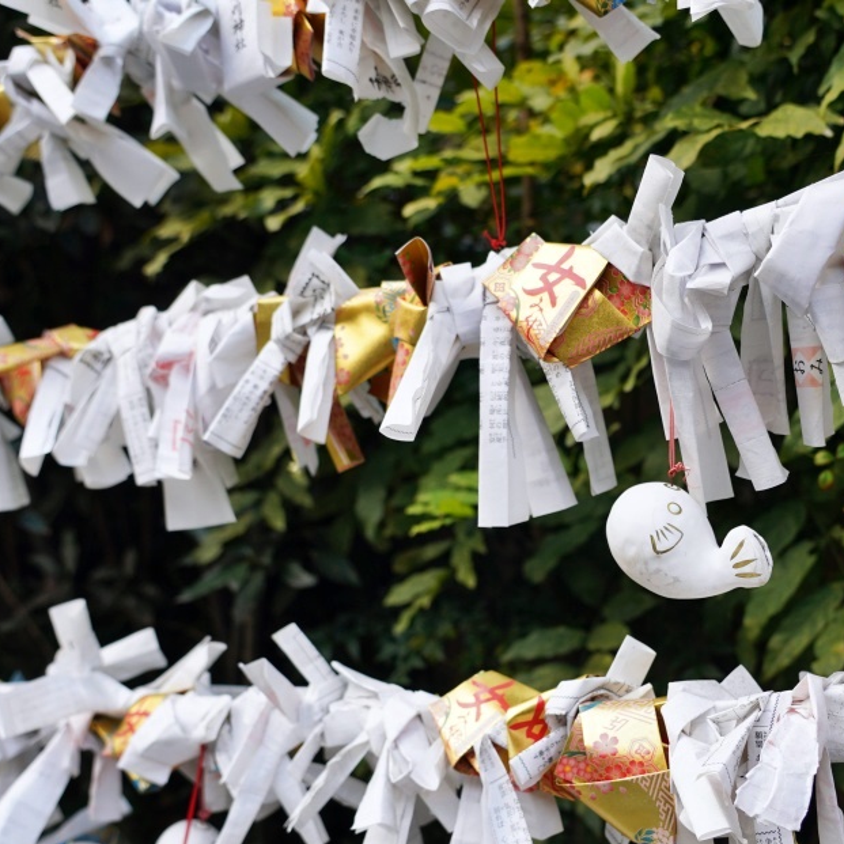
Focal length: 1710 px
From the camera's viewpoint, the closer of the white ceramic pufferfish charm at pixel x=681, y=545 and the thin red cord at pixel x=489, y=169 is the white ceramic pufferfish charm.
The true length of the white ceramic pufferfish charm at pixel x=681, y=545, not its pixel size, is 54 mm.
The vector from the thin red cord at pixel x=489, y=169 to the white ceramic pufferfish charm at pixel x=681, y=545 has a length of 193 mm.
